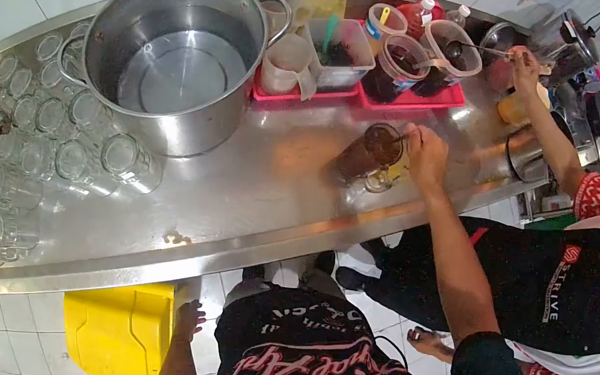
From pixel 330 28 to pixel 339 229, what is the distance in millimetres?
479

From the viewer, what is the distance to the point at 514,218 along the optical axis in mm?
1851

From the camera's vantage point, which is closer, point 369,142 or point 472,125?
point 369,142

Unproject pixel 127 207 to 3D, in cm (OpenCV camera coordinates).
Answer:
(-37.1, 4.5, 57.1)

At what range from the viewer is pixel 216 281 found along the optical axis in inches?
52.81

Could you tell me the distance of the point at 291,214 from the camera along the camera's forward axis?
0.688 m

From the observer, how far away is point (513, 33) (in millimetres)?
771

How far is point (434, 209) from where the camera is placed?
0.454 meters

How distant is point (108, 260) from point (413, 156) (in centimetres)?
67.2

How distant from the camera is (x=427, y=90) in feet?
2.556

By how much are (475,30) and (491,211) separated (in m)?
1.439

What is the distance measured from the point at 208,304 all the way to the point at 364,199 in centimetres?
99.6

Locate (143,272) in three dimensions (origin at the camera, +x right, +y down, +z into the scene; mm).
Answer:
(-331, 182, 558)

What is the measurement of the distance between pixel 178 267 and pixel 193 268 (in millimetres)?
34

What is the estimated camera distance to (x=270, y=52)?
2.031 feet

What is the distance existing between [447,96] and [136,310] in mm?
1130

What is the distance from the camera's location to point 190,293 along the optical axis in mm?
1257

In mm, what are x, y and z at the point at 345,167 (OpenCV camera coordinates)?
(102, -44, 674)

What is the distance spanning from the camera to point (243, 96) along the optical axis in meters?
0.607
